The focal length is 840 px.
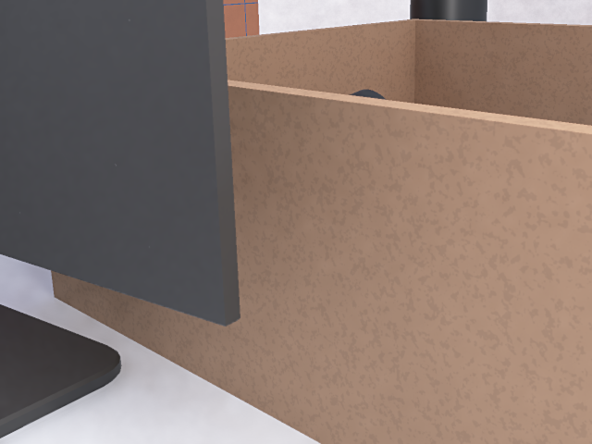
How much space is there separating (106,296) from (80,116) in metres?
0.243

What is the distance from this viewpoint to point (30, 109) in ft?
1.114

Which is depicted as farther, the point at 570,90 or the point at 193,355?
the point at 570,90

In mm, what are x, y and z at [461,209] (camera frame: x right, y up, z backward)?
(62, 5, -314)

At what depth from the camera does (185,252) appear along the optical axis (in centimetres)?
30.2

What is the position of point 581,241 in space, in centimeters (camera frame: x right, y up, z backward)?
(9.5, -0.7, -27.9)

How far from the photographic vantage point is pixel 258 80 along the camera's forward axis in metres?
0.677

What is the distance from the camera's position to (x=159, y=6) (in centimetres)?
27.9

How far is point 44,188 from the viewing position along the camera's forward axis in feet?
1.139

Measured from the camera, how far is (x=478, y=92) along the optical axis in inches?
29.87

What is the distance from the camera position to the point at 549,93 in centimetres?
70.6

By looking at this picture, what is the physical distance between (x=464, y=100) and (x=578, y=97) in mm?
114

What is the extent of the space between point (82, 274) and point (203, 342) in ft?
0.446

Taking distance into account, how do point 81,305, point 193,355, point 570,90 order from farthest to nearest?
1. point 570,90
2. point 81,305
3. point 193,355

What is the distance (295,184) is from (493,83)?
0.419 m

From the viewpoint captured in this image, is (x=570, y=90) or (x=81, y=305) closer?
(x=81, y=305)

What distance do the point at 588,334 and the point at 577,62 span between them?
0.450 meters

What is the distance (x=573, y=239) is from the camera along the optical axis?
0.281 metres

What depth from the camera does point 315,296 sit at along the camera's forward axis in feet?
1.271

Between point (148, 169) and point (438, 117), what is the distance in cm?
10.9

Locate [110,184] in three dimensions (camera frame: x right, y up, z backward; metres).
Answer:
(-0.071, 0.014, -0.319)

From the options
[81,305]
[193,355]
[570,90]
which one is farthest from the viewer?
[570,90]
